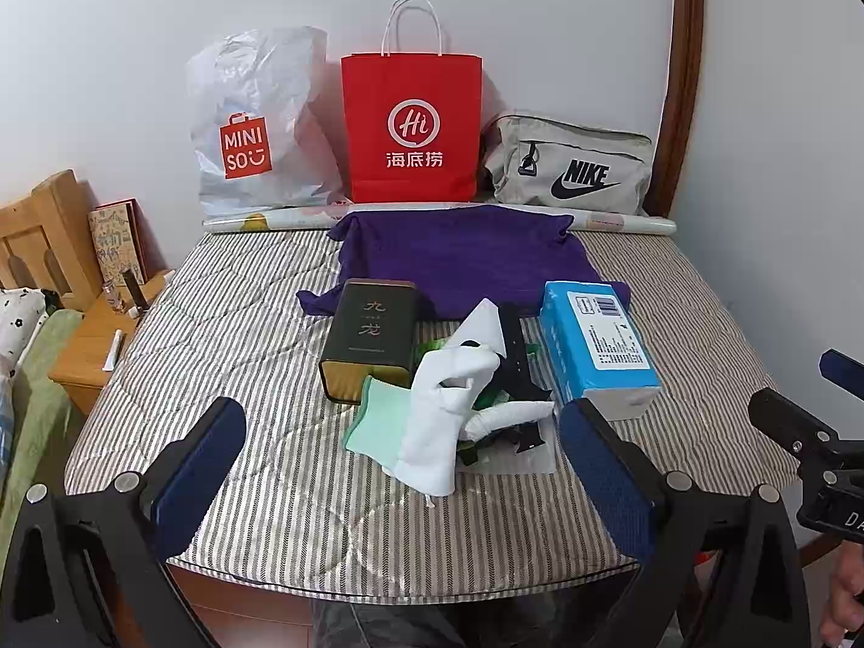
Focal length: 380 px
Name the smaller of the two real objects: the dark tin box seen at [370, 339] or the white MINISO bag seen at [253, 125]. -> the dark tin box
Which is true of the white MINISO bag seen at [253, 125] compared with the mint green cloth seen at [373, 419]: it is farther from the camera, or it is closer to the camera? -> farther
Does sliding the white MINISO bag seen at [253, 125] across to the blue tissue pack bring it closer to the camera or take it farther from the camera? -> closer
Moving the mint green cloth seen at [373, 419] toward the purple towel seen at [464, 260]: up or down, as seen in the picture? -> up
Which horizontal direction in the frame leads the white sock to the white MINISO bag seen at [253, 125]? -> left
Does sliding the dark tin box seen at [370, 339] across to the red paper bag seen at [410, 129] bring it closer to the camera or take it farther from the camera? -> farther
